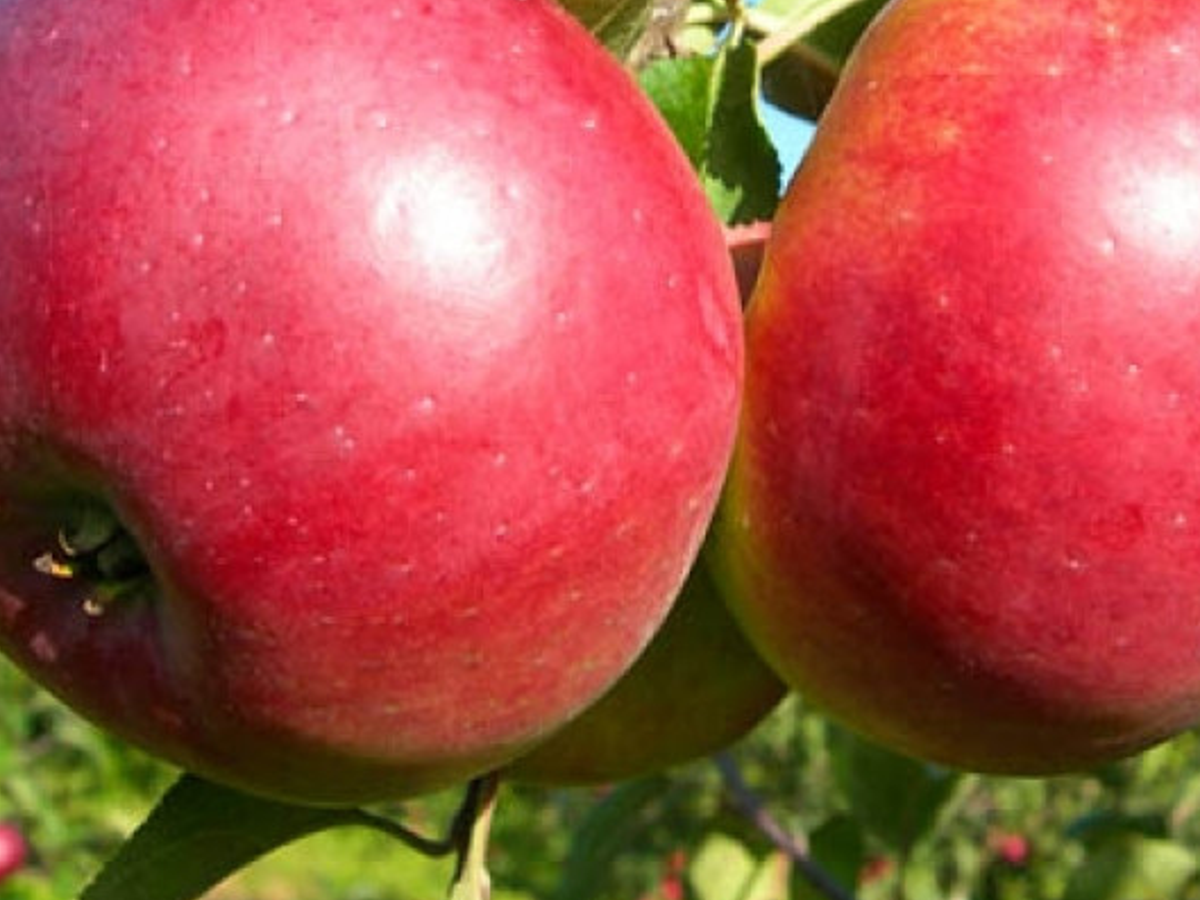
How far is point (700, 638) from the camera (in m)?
0.199
